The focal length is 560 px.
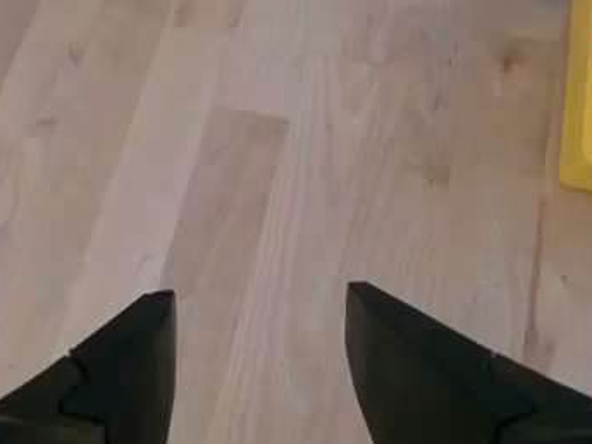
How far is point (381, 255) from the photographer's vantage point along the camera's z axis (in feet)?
1.002

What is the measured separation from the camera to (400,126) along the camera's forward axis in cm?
32.7

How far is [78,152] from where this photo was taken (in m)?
0.321

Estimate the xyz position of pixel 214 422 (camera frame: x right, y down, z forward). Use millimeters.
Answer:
(-42, 100, 279)

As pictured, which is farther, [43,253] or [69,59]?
[69,59]

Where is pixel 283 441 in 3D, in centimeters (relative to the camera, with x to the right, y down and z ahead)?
(-0.7, 10.7, 27.8)

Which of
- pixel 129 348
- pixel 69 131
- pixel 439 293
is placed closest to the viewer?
pixel 129 348

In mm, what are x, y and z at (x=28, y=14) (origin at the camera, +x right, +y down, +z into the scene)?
(-180, -141, 350)

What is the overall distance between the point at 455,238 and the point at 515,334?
54 millimetres

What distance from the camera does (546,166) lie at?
320 mm

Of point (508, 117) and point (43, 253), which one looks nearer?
point (43, 253)

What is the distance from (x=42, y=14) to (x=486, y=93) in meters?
0.284

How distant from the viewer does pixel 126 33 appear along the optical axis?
13.59 inches

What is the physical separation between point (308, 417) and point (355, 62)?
0.661 ft

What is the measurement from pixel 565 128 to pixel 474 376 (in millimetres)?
273

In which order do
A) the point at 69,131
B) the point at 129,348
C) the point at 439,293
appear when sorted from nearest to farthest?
the point at 129,348, the point at 439,293, the point at 69,131

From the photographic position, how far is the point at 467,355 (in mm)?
79

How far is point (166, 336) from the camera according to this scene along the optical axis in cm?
8.8

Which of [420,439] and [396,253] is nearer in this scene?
[420,439]

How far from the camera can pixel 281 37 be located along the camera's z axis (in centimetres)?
34.4

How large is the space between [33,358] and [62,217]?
0.081m

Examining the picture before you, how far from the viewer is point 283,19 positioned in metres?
0.348

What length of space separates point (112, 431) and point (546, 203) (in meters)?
0.295
